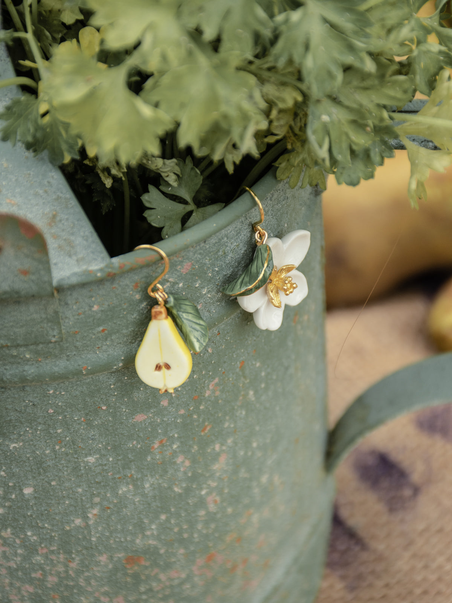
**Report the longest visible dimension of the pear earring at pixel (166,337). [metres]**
~0.038 metres.

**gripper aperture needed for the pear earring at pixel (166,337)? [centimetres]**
~1.7 centimetres.

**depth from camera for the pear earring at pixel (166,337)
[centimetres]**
~23.6 centimetres.

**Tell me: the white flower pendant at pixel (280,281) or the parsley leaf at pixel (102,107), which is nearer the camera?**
The parsley leaf.

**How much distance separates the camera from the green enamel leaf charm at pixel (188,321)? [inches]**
~9.4 inches.

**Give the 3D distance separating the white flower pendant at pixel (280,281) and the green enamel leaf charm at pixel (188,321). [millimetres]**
~42 millimetres.

